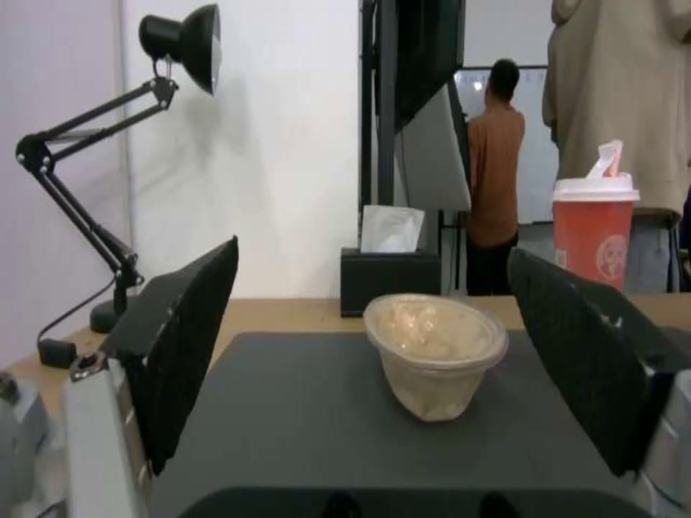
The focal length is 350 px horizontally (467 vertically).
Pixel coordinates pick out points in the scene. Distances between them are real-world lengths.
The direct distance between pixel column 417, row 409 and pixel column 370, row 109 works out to 97.4 centimeters.
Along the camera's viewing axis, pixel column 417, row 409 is 34.7 centimeters out.
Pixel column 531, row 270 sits 11.8 centimeters from the camera.
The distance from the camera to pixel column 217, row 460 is 30.9 centimeters.
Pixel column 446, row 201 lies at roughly 182.0 centimeters from the camera.
